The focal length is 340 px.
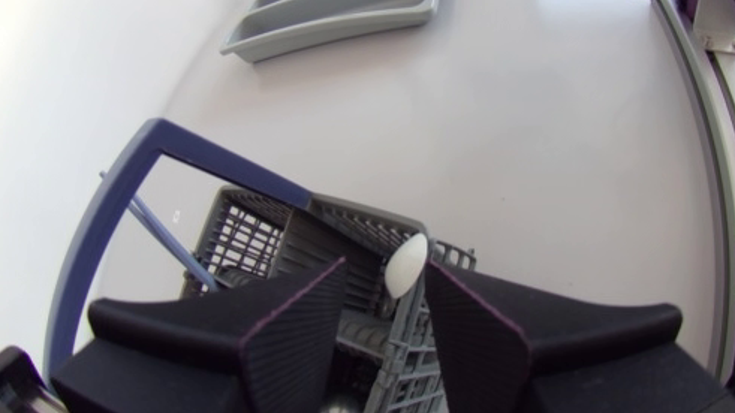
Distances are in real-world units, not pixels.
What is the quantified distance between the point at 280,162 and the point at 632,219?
13.71 inches

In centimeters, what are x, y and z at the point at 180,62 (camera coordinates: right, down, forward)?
(-45.5, -33.4, 67.2)

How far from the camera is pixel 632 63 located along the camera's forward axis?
0.218 m

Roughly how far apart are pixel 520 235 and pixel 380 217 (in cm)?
13.1

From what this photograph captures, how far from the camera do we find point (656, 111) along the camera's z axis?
0.196 meters

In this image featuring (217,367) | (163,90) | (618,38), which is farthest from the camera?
(163,90)

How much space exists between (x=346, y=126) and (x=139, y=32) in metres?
0.618

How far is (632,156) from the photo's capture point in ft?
0.654

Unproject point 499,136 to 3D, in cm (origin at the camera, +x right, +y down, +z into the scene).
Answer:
(10.9, -5.7, 26.1)

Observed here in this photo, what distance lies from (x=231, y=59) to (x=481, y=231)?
0.567 metres

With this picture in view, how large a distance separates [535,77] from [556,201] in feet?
0.398

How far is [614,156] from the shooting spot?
0.207m

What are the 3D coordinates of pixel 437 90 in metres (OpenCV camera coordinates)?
(0.068, -0.112, 0.309)

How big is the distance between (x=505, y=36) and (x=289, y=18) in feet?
1.135

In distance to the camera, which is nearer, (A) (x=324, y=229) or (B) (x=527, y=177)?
(A) (x=324, y=229)

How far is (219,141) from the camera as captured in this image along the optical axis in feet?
1.523

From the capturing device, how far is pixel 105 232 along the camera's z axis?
0.288 feet

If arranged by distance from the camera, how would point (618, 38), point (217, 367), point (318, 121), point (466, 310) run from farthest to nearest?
point (318, 121) → point (618, 38) → point (466, 310) → point (217, 367)

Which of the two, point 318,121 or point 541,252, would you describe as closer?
point 541,252

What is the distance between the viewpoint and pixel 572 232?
208mm

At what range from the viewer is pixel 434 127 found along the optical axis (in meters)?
0.295

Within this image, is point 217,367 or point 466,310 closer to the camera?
point 217,367

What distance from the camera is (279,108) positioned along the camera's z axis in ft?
1.379
